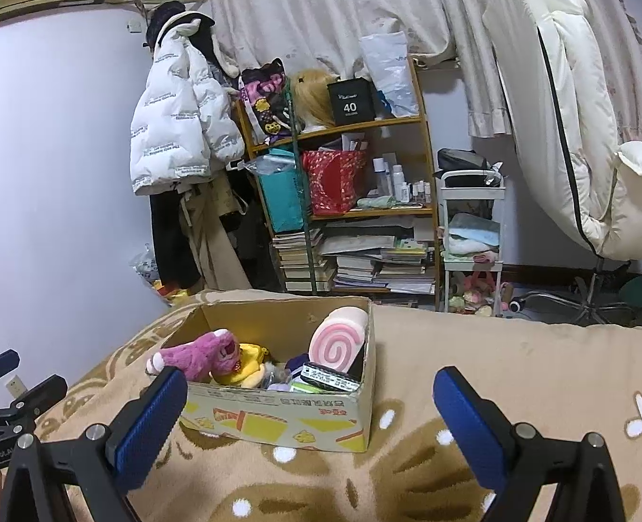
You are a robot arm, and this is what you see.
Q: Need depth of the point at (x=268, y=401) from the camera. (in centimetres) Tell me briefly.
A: 24.0 cm, roughly.
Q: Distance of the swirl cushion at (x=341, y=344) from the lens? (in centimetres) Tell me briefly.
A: The depth is 30.6 cm.
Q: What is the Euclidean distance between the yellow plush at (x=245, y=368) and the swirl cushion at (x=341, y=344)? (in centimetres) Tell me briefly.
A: That's roughly 12.2 cm.
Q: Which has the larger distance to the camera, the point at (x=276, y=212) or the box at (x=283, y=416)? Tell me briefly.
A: It's the point at (x=276, y=212).
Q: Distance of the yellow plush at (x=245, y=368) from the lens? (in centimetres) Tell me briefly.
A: The yellow plush at (x=245, y=368) sits about 33.1 cm away.
